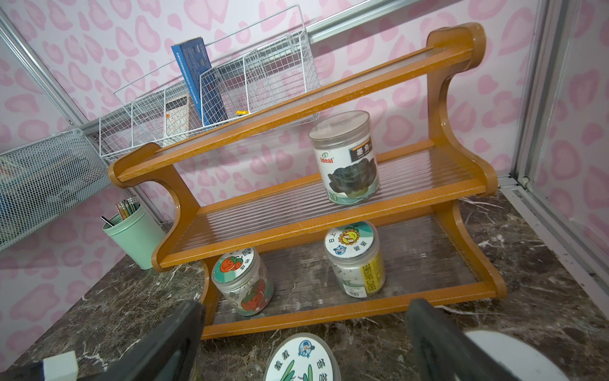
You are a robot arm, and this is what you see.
Q: alignment move for the white-lid container at pixel (341, 140)? Give it in cm.
A: Right 4.6 cm / up 2.2 cm.
Q: How big is the sideways gap from the hand to the white-lidded container at pixel (352, 245), and which way? Give it in cm.
A: Right 7.3 cm.
Q: What is the remaining forward travel for the fingers to reach the white-lidded container at pixel (352, 245)? Give it in cm.
A: Approx. 19.1 cm.
